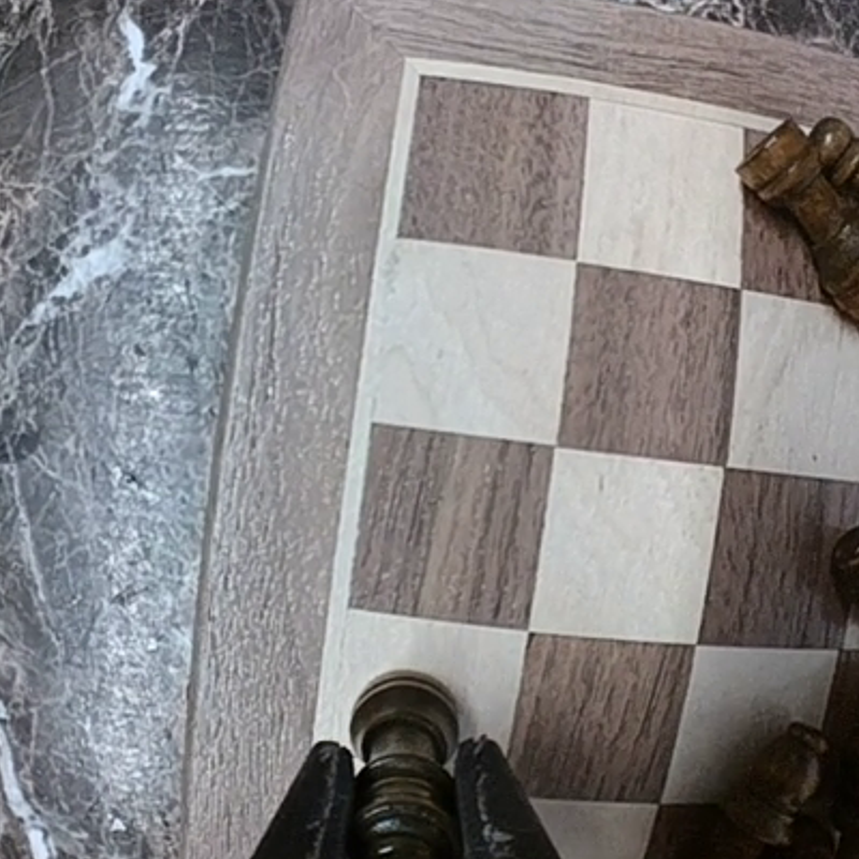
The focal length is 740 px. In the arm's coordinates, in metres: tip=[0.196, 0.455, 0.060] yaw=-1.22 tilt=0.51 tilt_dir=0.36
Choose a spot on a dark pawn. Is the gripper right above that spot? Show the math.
Dark pawn: at (404, 741)
Spot straight below the gripper: (407, 675)
Error right in the picture ≈ 0.000 m
Error up in the picture ≈ 0.003 m
Picture right, in the arm's axes = (cos(yaw), sin(yaw)) = (cos(-1.22), sin(-1.22)) = (0.344, -0.939)
Picture up, in the arm's axes = (-sin(yaw), cos(yaw)) = (0.939, 0.344)
Move = error right × picture right + error up × picture up = 0.000 × (0.344, -0.939) + 0.003 × (0.939, 0.344) = (0.003, 0.001) m
Target = tip + move = (0.196, 0.455) + (0.003, 0.001) = (0.199, 0.456) m
Distance to move = √(0.003² + 0.001²) = 0.003 m
Lined up (within 0.02 m)? 0.003 < 0.02, so yes
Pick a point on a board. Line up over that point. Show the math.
Board: at (269, 417)
Spot straight below the gripper: (407, 675)
Error right in the picture ≈ -0.022 m
Error up in the picture ≈ 0.051 m
Picture right, in the arm's axes = (cos(yaw), sin(yaw)) = (cos(-1.22), sin(-1.22)) = (0.344, -0.939)
Picture up, in the arm's axes = (-sin(yaw), cos(yaw)) = (0.939, 0.344)
Move = error right × picture right + error up × picture up = -0.022 × (0.344, -0.939) + 0.051 × (0.939, 0.344) = (0.040, 0.038) m
Target = tip + move = (0.196, 0.455) + (0.040, 0.038) = (0.236, 0.493) m
Distance to move = √(0.040² + 0.038²) = 0.055 m
Lined up before the move (within 0.02 m)? 0.055 ≥ 0.02, so no
